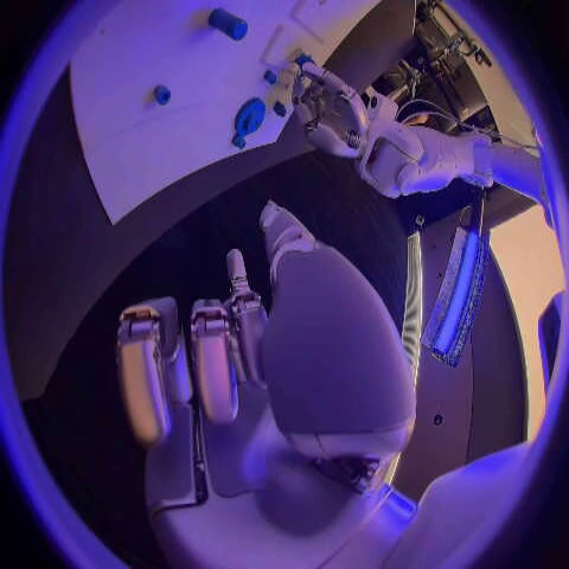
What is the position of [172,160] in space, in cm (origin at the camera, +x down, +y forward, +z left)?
(-14.2, 17.2, 15.4)

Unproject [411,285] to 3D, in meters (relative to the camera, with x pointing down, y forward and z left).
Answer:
(0.009, 1.559, -1.614)

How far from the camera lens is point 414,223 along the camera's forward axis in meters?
1.956

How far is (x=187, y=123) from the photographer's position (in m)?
0.144

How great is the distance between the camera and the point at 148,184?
16.3 centimetres

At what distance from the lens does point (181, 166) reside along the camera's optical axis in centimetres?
19.7

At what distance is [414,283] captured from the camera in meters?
1.544

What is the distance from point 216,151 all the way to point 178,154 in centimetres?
8.2

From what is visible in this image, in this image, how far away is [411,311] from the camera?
4.575 feet

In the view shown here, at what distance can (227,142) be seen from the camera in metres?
0.237

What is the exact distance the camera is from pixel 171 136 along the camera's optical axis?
14.0 cm

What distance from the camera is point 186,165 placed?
20.4cm

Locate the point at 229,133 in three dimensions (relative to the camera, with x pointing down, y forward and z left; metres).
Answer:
(-0.209, 0.221, 0.087)
